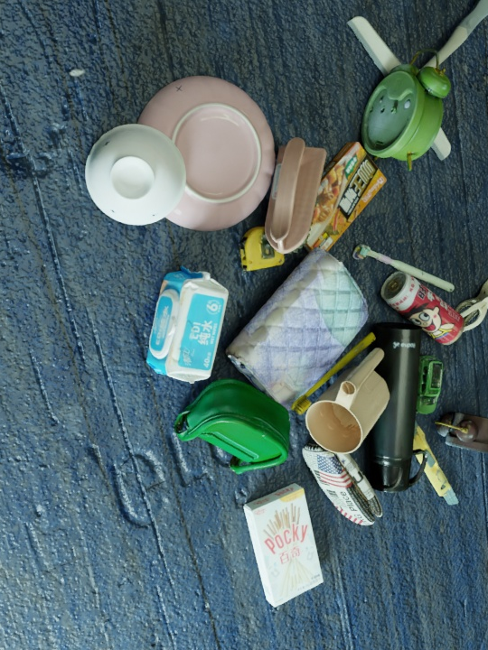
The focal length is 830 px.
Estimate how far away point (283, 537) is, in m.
1.162
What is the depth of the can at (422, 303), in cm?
122.0
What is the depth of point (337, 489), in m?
1.146
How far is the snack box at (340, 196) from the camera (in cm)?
113.6
